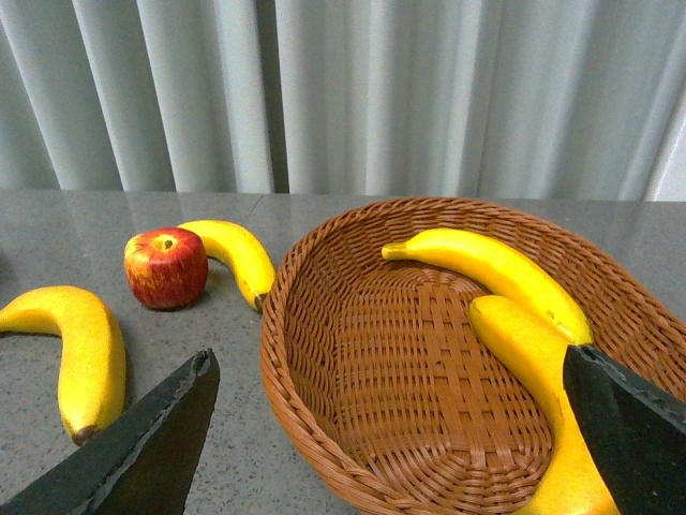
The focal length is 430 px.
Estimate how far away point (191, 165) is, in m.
0.638
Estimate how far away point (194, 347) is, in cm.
33.9
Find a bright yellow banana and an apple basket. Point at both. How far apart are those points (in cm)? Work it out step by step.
Bright yellow banana: pixel (487, 260), depth ≈ 37.2 cm
Apple basket: pixel (413, 423), depth ≈ 26.5 cm
Offset in the image plane ≈ 13.1 cm
Depth offset = 37.2 - 26.5 = 10.7 cm
Distance = √(offset in the image plane² + depth offset²) = √(13.1² + 10.7²) = 16.9 cm
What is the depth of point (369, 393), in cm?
28.5
